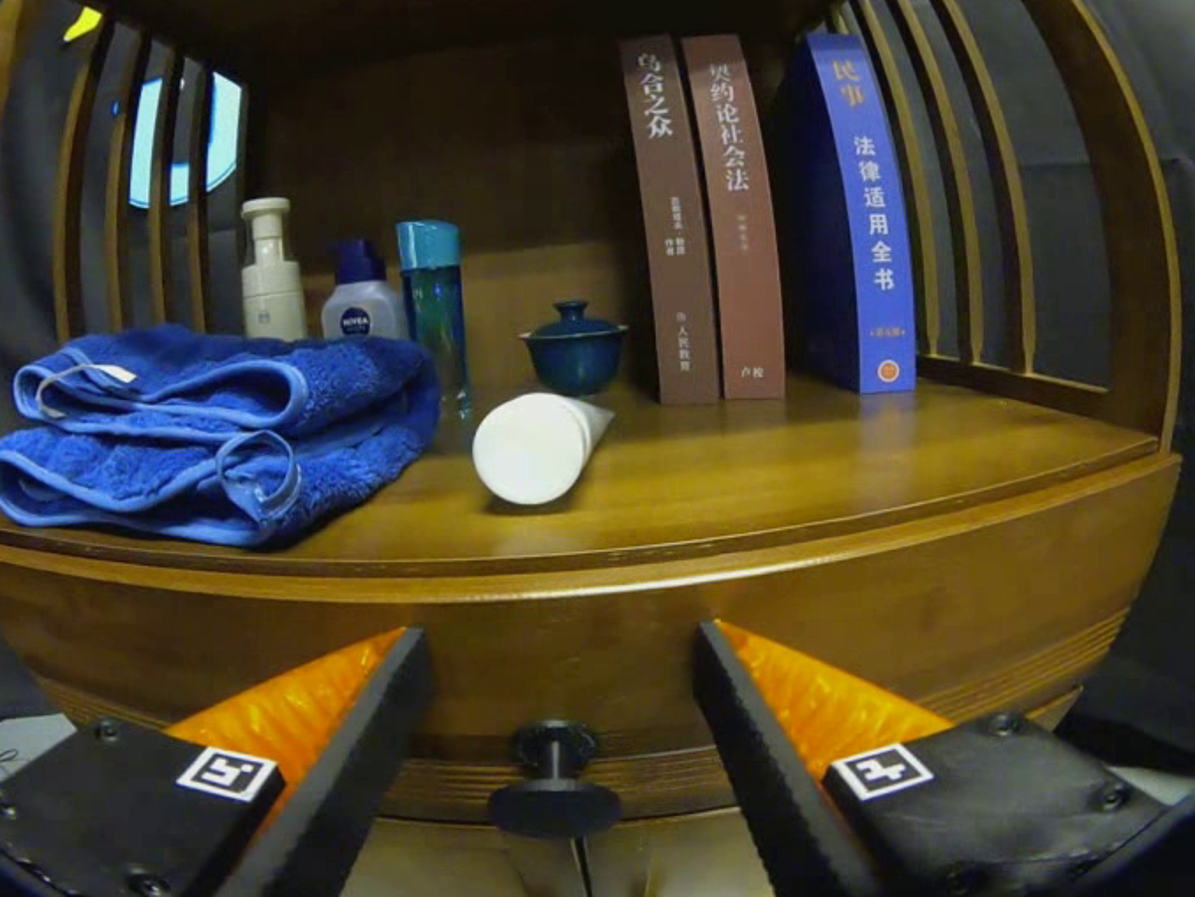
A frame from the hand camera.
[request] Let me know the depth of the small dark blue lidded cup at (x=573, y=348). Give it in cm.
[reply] 36.8
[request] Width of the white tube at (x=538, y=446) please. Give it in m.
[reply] 0.037
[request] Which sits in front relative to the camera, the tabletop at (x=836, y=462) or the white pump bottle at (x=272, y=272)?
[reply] tabletop
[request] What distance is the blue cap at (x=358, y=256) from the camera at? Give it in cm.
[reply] 37.2
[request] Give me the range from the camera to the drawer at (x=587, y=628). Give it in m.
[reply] 0.131
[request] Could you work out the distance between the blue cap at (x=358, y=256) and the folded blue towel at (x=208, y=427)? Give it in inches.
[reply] 9.5
